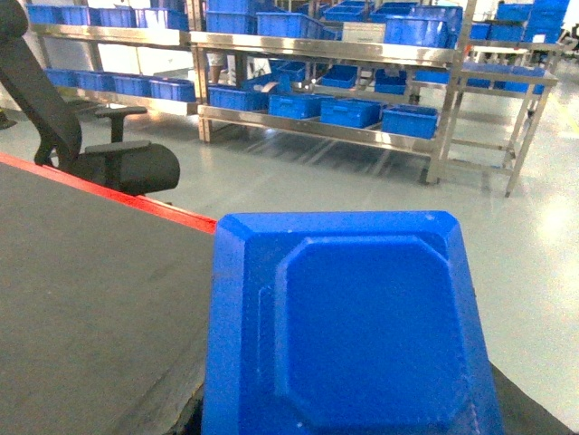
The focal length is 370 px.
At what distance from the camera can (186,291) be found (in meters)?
0.422

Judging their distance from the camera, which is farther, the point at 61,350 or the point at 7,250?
the point at 7,250

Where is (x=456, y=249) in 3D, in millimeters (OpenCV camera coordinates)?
(29, 4, 68)

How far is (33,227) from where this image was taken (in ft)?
1.751

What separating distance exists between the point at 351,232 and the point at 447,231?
0.018 meters

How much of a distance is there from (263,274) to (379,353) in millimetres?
24

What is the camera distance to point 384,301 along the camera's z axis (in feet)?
0.208

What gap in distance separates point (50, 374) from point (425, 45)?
245.2cm

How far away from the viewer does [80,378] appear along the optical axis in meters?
0.316

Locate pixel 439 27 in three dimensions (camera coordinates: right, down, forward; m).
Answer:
(0.831, -1.172, 2.131)

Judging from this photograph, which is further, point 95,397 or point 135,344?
point 135,344

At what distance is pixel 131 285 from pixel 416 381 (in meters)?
0.426

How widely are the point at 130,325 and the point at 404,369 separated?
1.214ft

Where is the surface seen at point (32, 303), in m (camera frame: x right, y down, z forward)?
(-0.288, 0.083, 0.394)

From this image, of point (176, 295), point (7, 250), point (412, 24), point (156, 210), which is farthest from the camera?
point (412, 24)

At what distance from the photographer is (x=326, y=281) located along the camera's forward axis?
63 mm

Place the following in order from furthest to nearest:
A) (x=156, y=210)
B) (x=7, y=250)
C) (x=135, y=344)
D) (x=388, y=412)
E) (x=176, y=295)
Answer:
(x=156, y=210) > (x=7, y=250) > (x=176, y=295) > (x=135, y=344) > (x=388, y=412)

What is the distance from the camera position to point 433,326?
2.45 inches

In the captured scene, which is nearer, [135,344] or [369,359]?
[369,359]

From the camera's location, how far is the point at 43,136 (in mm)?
1390

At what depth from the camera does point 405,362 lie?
0.202ft

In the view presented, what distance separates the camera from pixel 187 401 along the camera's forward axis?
0.212 ft
